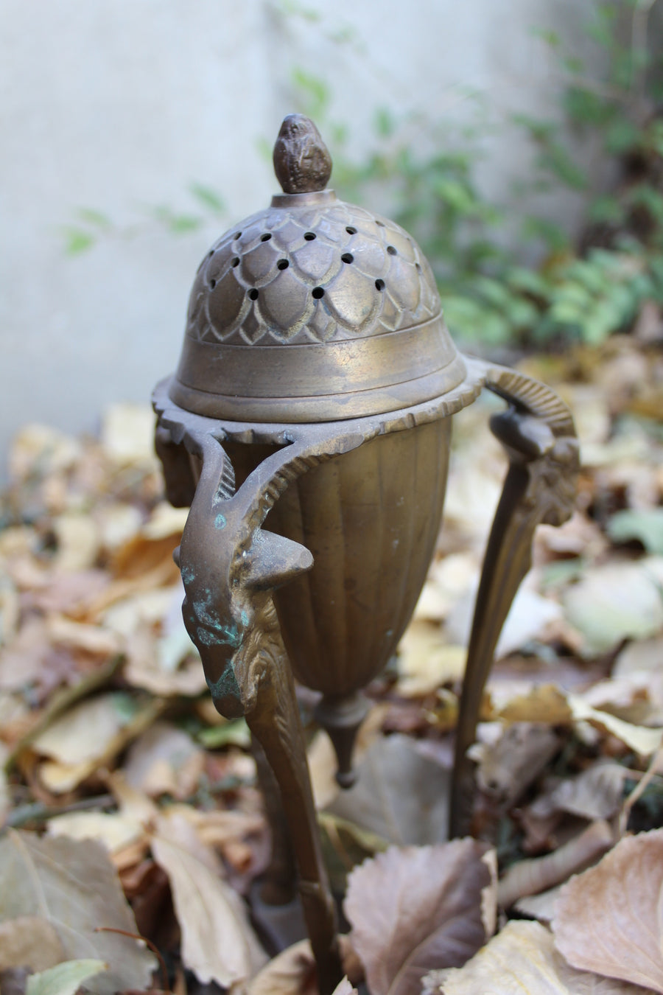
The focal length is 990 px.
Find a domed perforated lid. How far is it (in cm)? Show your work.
Position in the image: (313, 309)
Edge pixels: (292, 419), (316, 130)
Span in the image = √((316 − 292)² + (419 − 130)²) = 290 px
Actual span ≈ 7.6 cm
Distance = focal length × actual span / span in the image = 990 × 7.6 / 290 = 25.9 cm
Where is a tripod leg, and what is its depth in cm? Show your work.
Position in the image: (513, 539)
Edge pixels: (449, 833), (545, 387)
Span in the image = √((545 − 449)² + (833 − 387)²) = 456 px
Actual span ≈ 14.5 cm
Distance = focal length × actual span / span in the image = 990 × 14.5 / 456 = 31.5 cm
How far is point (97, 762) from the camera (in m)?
0.414
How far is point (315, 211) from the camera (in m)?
0.269
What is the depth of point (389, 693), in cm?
46.2
